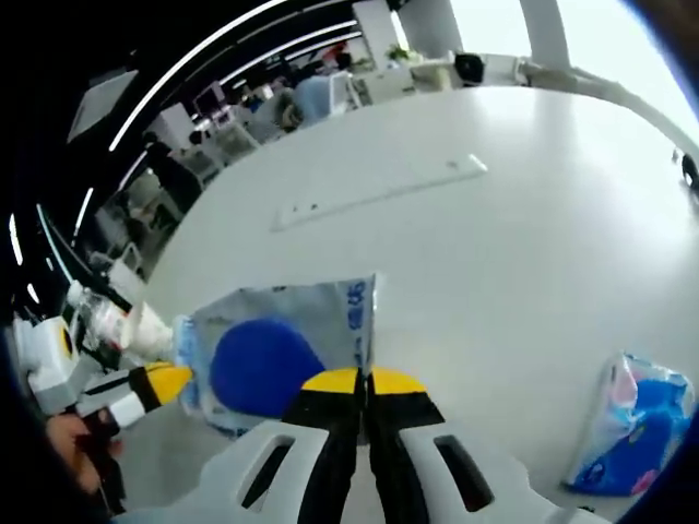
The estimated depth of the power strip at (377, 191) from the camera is 284 mm.
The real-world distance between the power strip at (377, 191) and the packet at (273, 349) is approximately 223 mm.
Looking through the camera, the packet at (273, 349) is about 144 mm away.
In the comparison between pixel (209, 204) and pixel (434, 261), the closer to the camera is pixel (434, 261).
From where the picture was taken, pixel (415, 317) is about 168 mm away.
